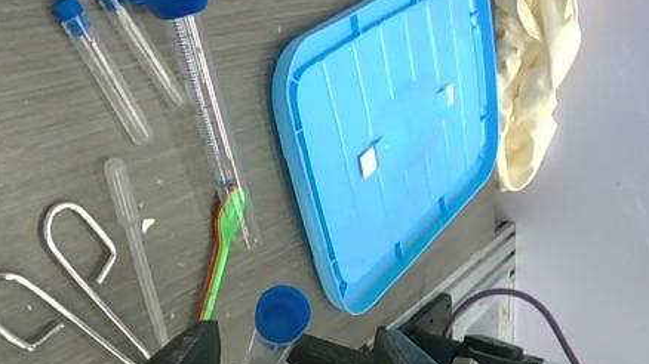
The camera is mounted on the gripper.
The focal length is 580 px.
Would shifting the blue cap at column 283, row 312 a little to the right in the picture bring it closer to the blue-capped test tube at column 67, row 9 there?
no

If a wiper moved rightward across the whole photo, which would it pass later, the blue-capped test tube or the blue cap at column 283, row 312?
the blue cap

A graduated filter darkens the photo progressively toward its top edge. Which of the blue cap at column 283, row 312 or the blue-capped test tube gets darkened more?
the blue-capped test tube

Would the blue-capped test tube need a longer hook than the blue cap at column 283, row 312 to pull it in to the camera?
yes

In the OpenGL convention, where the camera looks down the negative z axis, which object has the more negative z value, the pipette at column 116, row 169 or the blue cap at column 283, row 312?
the pipette

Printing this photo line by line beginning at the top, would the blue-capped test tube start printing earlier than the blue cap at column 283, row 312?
yes

